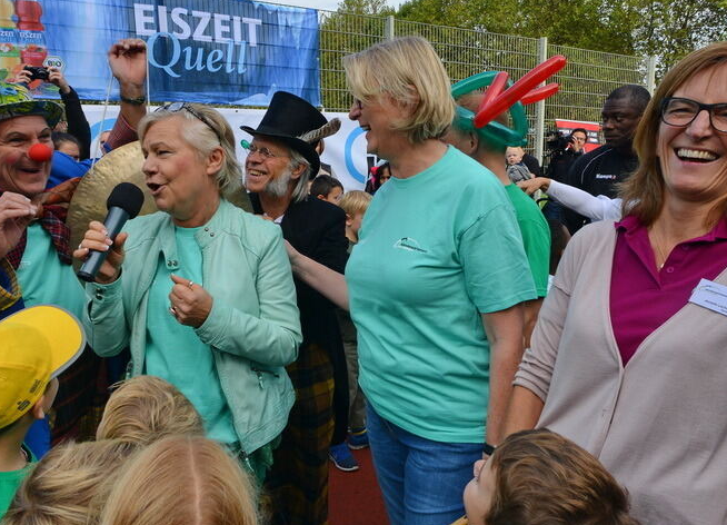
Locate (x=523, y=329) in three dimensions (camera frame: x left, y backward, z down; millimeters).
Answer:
(-480, -1923, 202)

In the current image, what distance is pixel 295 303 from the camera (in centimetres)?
236

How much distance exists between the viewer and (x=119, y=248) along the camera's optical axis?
80.8 inches

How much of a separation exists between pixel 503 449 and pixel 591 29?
29573 millimetres

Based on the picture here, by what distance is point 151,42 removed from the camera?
7237 mm

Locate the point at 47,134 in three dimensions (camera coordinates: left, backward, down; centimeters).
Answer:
(114, -235, -46)

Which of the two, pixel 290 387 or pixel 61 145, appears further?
pixel 61 145

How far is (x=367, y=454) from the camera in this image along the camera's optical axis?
4.63 m

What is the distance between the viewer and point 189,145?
2209mm

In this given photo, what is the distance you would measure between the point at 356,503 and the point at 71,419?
191 centimetres

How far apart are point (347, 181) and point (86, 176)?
6.44m

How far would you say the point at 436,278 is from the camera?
191 cm

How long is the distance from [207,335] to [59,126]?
4.02 m

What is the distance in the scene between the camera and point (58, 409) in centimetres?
250

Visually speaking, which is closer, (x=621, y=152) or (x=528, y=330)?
(x=528, y=330)

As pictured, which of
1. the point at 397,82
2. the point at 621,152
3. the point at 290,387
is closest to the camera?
the point at 397,82

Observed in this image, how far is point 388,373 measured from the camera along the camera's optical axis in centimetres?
206

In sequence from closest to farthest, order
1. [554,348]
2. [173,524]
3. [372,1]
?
[173,524] → [554,348] → [372,1]

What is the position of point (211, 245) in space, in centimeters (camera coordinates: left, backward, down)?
(53, -225, -6)

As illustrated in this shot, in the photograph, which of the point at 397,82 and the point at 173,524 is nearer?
the point at 173,524

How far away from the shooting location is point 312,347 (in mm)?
3025

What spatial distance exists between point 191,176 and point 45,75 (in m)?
1.32

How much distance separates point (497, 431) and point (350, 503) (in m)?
2.30
